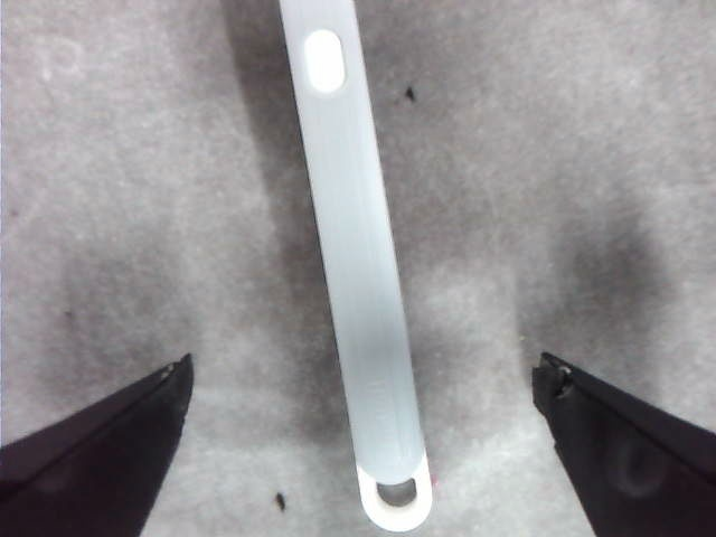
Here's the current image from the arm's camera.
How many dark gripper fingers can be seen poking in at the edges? Two
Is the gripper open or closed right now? Open
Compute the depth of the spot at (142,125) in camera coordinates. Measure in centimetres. 15.0
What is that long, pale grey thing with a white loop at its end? It looks like the handle of some kind of utensil or tool.
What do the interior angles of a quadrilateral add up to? They add up to 360 degrees.
